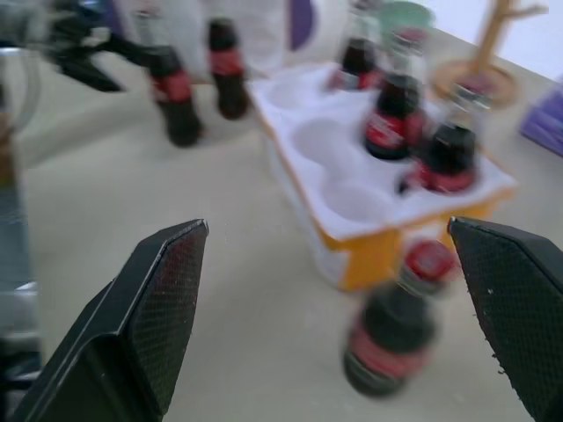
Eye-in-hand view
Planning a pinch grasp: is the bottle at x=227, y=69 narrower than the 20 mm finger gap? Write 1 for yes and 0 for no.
0
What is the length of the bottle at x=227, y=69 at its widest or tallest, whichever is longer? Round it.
I make the bottle at x=227, y=69 about 14 cm.
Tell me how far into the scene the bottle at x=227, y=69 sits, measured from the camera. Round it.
46 cm or so.
